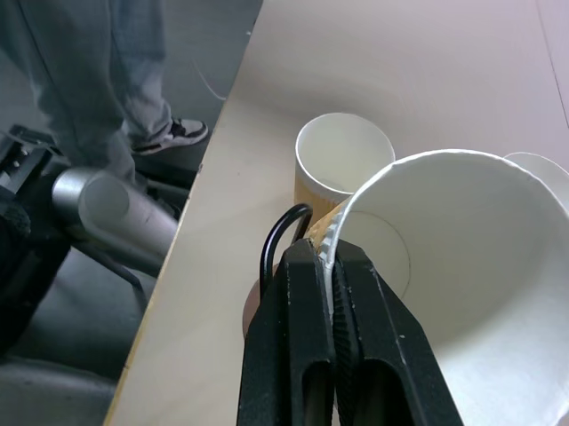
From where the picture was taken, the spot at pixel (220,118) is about 0.356 m away.
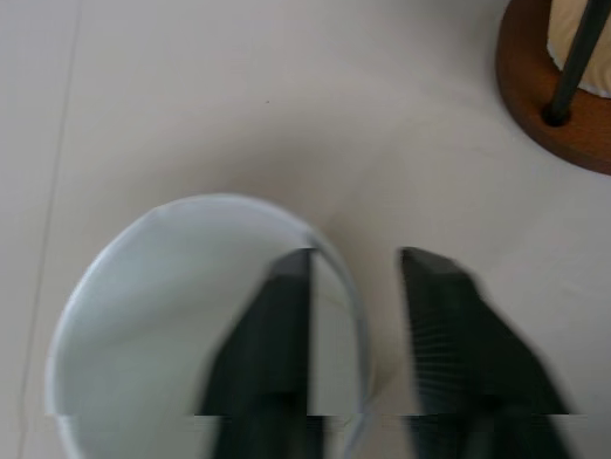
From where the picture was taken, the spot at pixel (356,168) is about 0.192 m away.
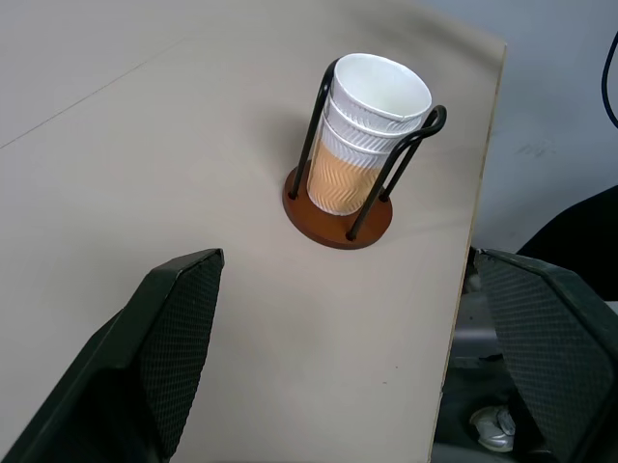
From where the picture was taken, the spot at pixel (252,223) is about 0.328 m away.
